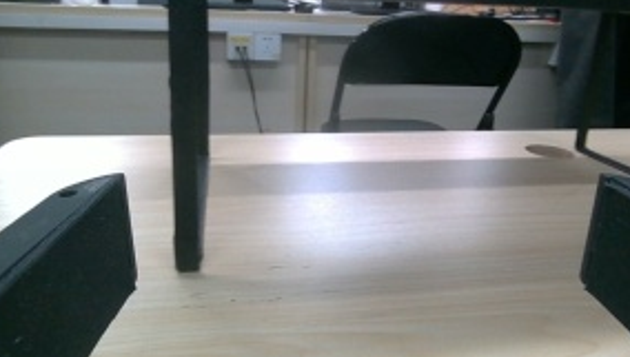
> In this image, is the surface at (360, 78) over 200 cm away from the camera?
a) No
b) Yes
a) No
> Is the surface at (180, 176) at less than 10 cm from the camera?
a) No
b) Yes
a) No
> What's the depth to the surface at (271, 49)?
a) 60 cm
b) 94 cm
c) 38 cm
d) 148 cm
d) 148 cm
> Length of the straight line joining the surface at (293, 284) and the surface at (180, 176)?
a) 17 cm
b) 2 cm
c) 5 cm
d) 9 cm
d) 9 cm
